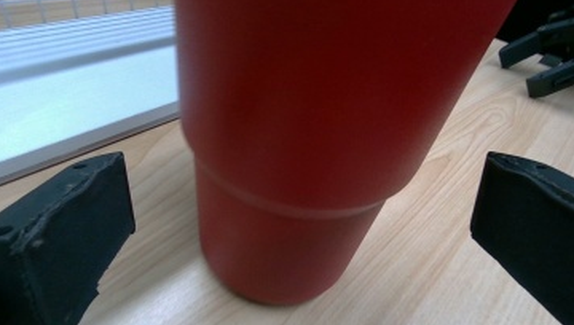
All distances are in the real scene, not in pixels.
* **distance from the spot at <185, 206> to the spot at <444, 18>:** 0.15 metres
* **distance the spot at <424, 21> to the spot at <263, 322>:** 0.12 metres
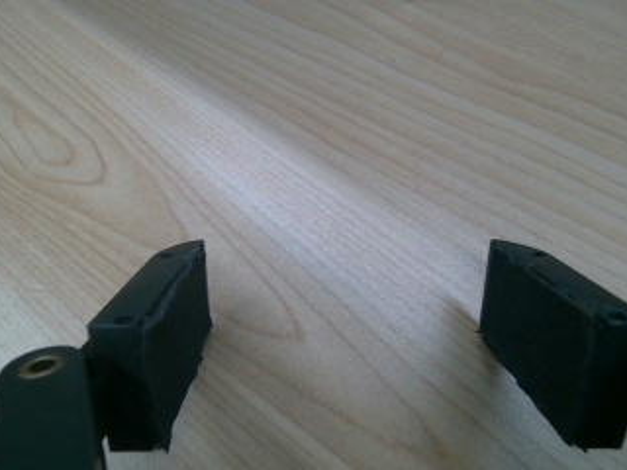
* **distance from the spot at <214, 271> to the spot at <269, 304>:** 0.02 metres
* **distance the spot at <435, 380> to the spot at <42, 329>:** 0.10 metres
